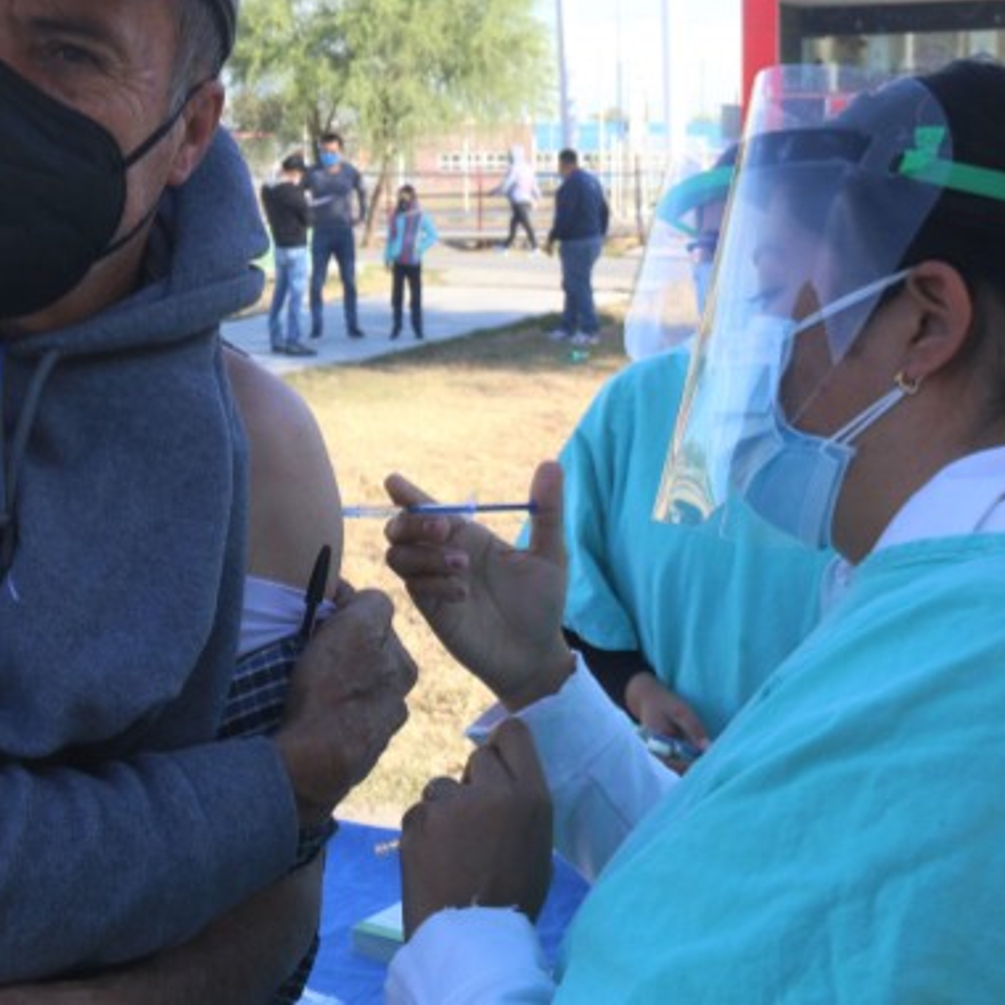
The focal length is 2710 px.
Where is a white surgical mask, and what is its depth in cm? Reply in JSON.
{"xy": [800, 456], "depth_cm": 158.2}
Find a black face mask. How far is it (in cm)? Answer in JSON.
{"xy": [9, 191], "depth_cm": 155.2}
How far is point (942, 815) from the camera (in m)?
1.220
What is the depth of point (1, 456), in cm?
152.2
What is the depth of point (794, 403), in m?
1.574
